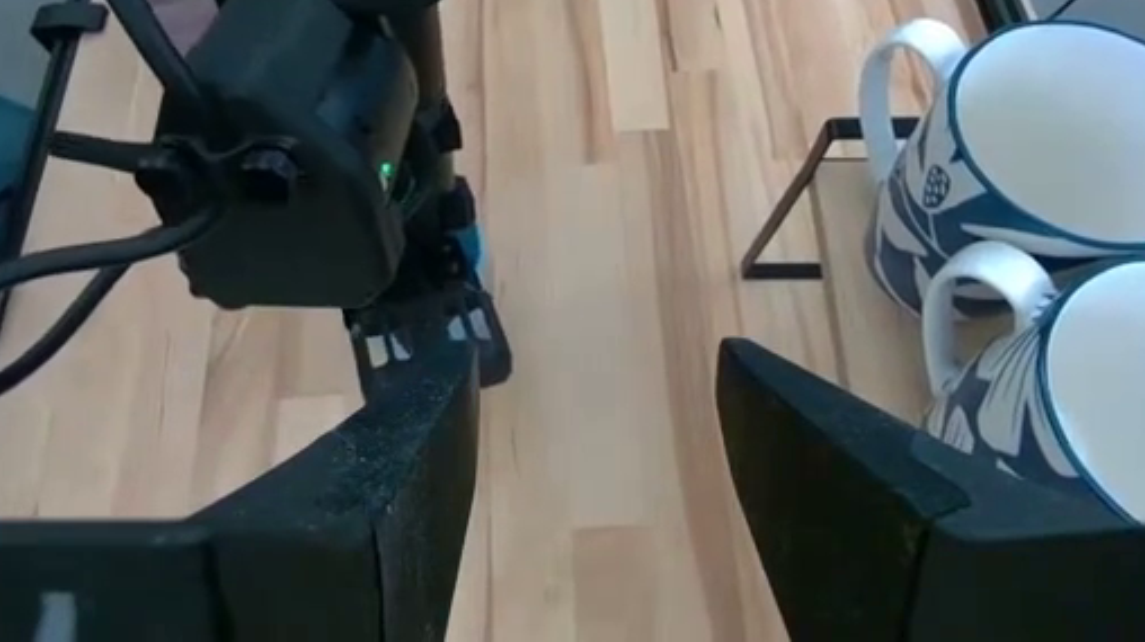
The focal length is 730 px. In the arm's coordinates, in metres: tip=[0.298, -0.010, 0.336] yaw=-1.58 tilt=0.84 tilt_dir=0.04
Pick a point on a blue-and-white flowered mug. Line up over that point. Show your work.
Blue-and-white flowered mug: pixel (1067, 158)
Spot straight below the gripper: (586, 550)
Gap right in the image ~ 0.152 m
Gap up in the image ~ 0.094 m
Image right, in the arm's axes = (cos(yaw), sin(yaw)) = (cos(-1.58), sin(-1.58)) = (-0.009, -1.000)
Image up, in the arm's axes = (-sin(yaw), cos(yaw)) = (1.000, -0.009)
Move = gap right * image right + gap up * image up = 0.152 * (-0.009, -1.000) + 0.094 * (1.000, -0.009) = (0.093, -0.153) m
New position = tip + move = (0.298, -0.010) + (0.093, -0.153) = (0.391, -0.163) m
Length of the move = sqrt(0.093**2 + (-0.153)**2) = 0.179 m
Lined up before moving (within 0.02 m)? 0.179 >= 0.02, so no
